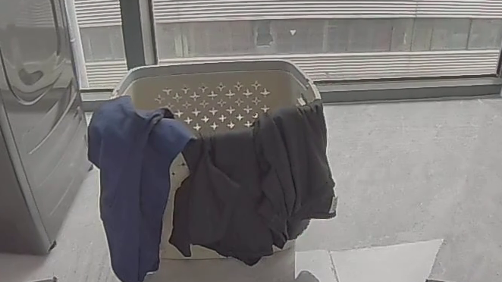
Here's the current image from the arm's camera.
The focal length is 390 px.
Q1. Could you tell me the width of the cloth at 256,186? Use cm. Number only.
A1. 27.4

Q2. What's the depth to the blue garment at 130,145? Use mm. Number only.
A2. 608

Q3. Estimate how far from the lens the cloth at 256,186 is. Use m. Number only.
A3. 0.660

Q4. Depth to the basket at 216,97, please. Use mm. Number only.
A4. 896

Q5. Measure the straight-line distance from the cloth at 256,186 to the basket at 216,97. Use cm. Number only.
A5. 28.8

